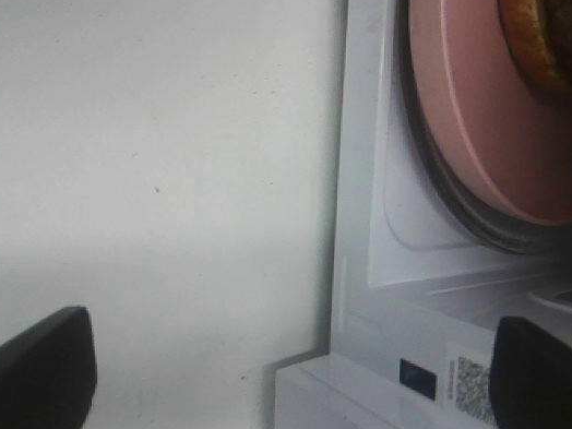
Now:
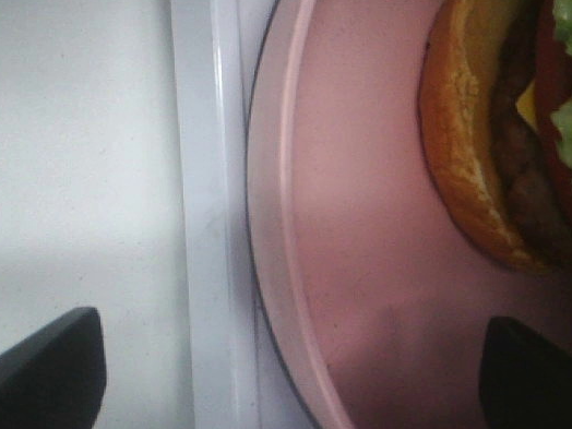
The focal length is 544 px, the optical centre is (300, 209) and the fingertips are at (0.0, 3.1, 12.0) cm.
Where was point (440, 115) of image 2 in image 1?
out of view
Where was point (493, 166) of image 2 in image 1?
[544, 5]
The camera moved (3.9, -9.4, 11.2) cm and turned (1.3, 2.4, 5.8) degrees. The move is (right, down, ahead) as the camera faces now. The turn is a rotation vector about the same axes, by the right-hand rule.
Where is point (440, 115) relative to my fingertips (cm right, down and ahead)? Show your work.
Same point in image 1: out of view, so can't triangulate
Estimated depth ≈ 17.3 cm
Right of the camera = (x - centre x) × depth / focal length = (440 - 300) × 17.3 / 544 = 4.5 cm
Down from the camera = (y - centre y) × depth / focal length = (115 - 209) × 17.3 / 544 = -3.0 cm
Offset = (right, down, depth) - fingertips = (4.5, -3.0, 17.3) - (0.0, 3.1, 12.0) = (4.5, -6.1, 5.3) cm
Would the fingertips close on that exact spot? no
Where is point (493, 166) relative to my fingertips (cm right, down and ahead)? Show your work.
Same point in image 1: (544, 5)
Lens distortion: small
With the camera's turn undone = (544, 5) rotated by (-1.3, -2.4, -5.8) degrees = (495, 0)
Disparity in y = 0 - 166 = -166 px
Pixels from centre = 0 - 209 = -209 px
Depth = (focal length × move down - pixels from centre × move ahead) / disparity = (544 × (-9.4) - (-209) × 11.2) / (-166) = (-5113.6 - (-2340.8)) / (-166) = -2772.8 / (-166) = 16.7 cm
Right of the camera = (x - centre x) × depth / focal length = (493 - 300) × 16.7 / 544 = 5.9 cm
Down from the camera = (y - centre y) × depth / focal length = (166 - 209) × 16.7 / 544 = -1.3 cm
Offset = (right, down, depth) - fingertips = (5.9, -1.3, 16.7) - (0.0, 3.1, 12.0) = (5.9, -4.4, 4.7) cm
Would the fingertips close on that exact spot? no
